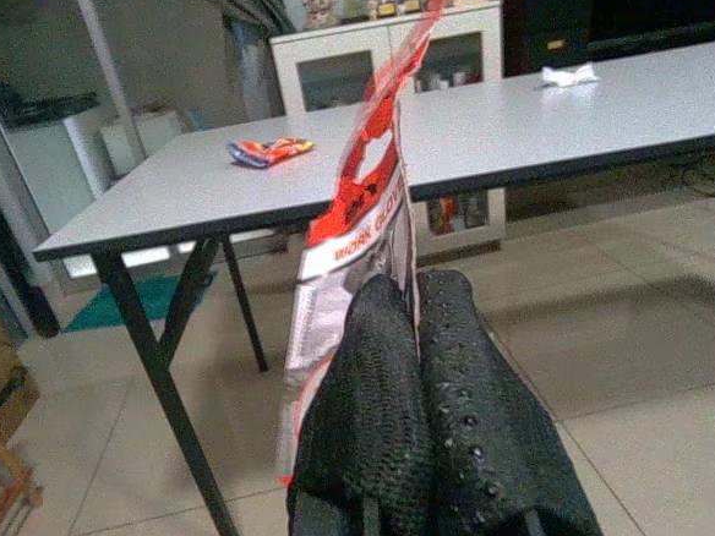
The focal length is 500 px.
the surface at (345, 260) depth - 5.5 inches.
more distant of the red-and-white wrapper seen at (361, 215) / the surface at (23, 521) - The surface at (23, 521).
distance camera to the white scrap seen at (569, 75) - 39.4 inches.
